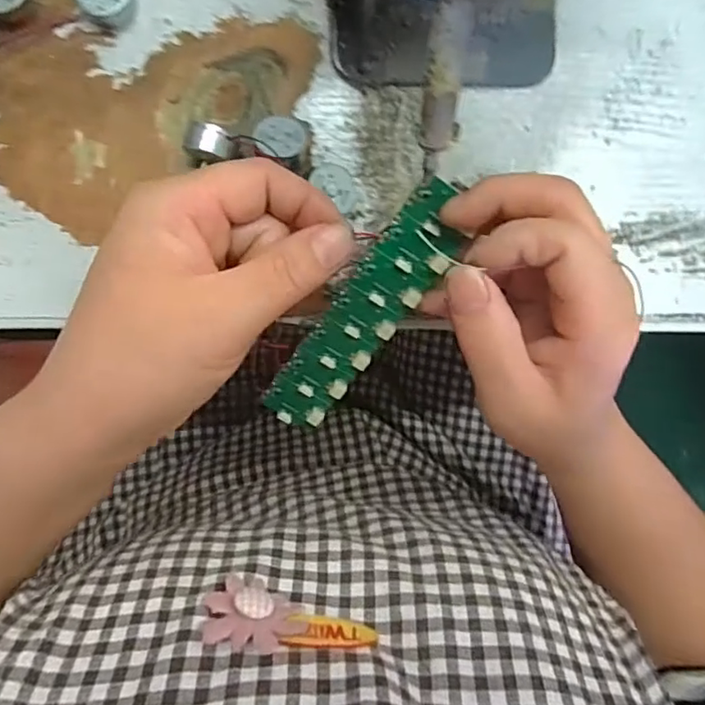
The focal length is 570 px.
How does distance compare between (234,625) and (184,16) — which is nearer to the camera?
(234,625)

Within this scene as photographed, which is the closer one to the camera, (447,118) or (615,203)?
(447,118)

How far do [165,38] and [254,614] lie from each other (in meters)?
0.251

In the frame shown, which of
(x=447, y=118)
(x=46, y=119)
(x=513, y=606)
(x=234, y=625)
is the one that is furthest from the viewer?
(x=46, y=119)

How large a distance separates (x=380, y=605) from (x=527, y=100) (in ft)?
0.791

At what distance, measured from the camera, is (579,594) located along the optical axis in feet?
0.879

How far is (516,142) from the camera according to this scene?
274 mm

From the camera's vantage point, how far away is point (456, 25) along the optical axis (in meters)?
0.160

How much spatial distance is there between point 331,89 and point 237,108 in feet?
0.151

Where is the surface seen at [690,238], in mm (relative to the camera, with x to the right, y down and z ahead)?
(175, -60, 283)

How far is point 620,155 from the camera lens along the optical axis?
10.94 inches

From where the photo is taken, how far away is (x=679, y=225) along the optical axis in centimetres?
28.2

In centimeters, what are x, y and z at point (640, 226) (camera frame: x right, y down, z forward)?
(14.8, -6.6, 28.1)

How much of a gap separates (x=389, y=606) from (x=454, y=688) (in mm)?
37

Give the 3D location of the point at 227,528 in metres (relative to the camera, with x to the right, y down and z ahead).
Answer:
(-0.055, 0.077, 0.270)

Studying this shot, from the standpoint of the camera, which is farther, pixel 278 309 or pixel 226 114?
pixel 226 114

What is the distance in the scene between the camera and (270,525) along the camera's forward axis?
0.272m

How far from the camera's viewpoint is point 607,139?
0.907 feet

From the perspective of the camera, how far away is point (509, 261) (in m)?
0.205

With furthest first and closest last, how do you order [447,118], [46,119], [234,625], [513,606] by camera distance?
[46,119] > [513,606] > [234,625] > [447,118]

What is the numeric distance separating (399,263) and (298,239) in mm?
54

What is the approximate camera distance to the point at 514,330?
20.5 centimetres

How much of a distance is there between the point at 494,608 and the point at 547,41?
10.29 inches
